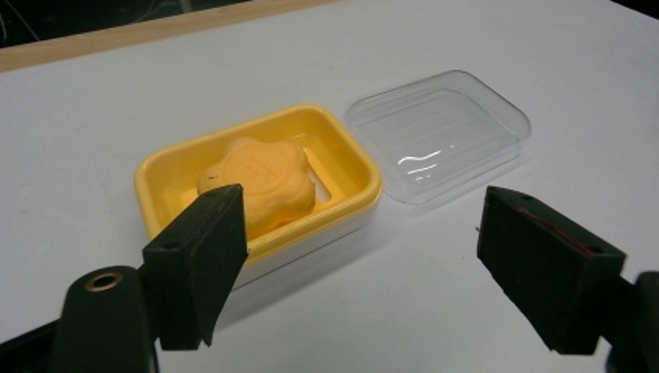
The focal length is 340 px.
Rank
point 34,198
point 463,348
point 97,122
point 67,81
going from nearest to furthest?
point 463,348 → point 34,198 → point 97,122 → point 67,81

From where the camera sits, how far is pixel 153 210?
17.7 cm

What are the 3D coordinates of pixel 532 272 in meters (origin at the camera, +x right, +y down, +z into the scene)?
(0.046, 0.019, 0.076)

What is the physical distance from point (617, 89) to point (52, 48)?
1.905 feet

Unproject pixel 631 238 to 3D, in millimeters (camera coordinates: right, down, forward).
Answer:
(199, 34, 221)

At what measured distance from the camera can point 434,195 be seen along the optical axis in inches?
9.32

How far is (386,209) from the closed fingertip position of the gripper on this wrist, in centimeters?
11.8

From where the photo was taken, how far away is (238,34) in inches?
14.02

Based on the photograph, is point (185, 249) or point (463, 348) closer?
point (185, 249)

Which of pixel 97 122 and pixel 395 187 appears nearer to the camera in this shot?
pixel 395 187

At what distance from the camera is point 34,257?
0.20 m

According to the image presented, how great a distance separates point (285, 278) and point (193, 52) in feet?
0.84

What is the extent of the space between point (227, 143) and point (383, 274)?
0.13 meters

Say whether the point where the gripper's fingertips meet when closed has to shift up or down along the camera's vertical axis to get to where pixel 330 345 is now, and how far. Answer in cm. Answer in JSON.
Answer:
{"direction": "down", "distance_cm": 7.5}

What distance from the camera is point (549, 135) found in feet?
0.92

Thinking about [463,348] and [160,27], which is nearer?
[463,348]

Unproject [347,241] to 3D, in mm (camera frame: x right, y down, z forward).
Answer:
(11, 34, 211)

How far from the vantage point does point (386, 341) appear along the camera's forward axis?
17.6cm

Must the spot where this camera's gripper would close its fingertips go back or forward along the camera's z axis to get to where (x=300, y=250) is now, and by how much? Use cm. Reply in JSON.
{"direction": "forward", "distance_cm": 7.4}

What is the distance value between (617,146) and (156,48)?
425 millimetres

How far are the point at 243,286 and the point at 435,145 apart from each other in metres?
0.18

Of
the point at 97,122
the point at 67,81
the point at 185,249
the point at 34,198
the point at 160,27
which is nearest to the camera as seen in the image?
the point at 185,249

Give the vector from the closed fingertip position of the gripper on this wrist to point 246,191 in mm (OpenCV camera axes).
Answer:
(-53, -5, 61)

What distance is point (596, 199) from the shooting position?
240 mm

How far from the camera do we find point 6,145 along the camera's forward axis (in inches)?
9.77

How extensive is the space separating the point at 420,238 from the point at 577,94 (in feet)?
0.78

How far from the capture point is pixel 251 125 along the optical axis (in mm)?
220
